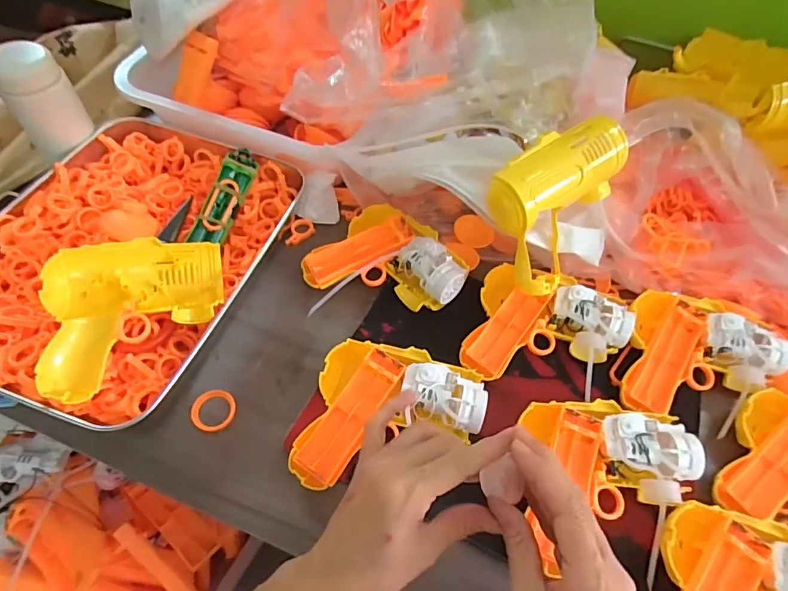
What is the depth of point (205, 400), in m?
0.387
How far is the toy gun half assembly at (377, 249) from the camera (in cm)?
45.7
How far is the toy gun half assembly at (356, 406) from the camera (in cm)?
36.6
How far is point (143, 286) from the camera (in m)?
0.348
